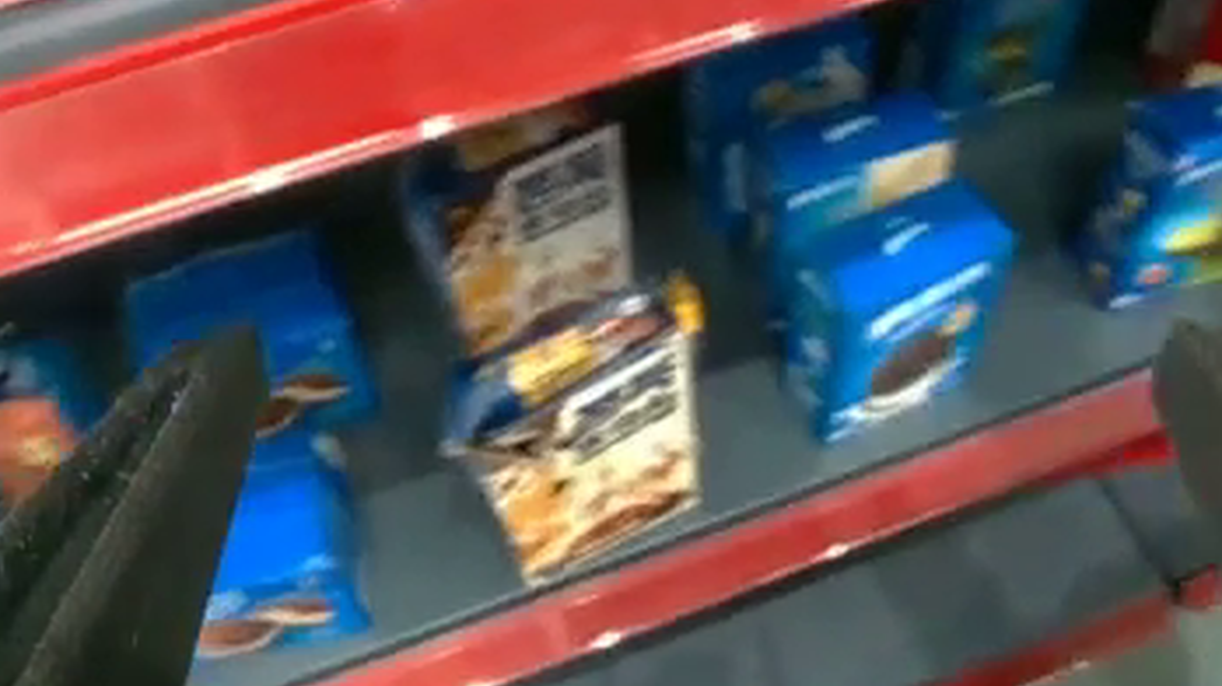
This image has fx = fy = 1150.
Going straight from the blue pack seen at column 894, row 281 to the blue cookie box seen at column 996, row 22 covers 23 cm.
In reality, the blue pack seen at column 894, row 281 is 12 cm wide.
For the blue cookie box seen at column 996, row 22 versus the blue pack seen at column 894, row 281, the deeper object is the blue cookie box.
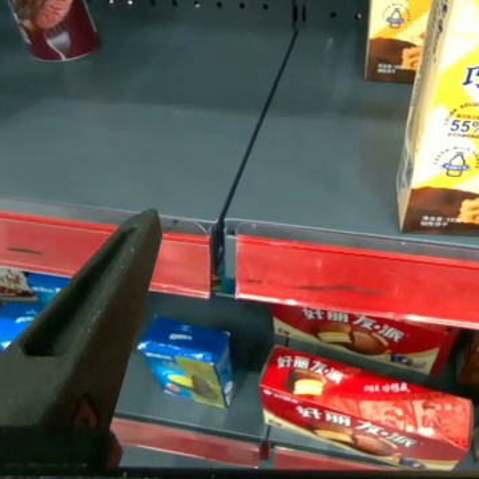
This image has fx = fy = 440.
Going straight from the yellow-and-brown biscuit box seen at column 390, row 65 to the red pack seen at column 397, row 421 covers 38 cm.
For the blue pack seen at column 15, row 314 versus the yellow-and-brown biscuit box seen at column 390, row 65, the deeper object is the blue pack.
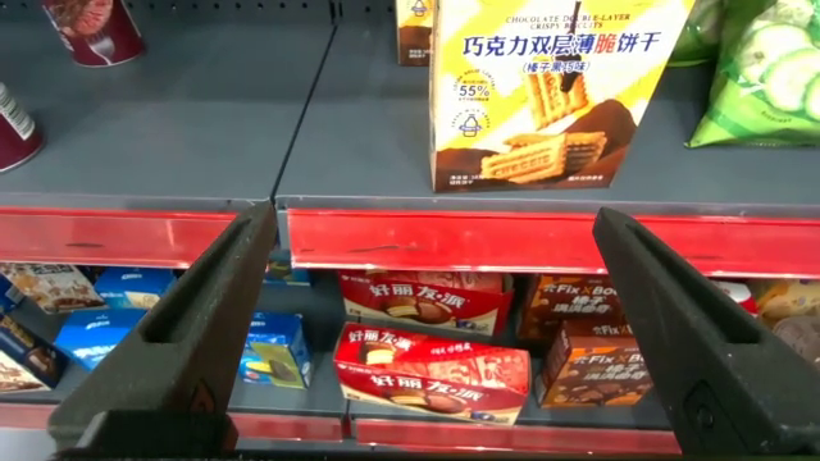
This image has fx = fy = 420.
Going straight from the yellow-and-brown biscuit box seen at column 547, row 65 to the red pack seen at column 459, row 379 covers 40 cm.
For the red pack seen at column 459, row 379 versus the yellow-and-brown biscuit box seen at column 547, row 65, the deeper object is the red pack.
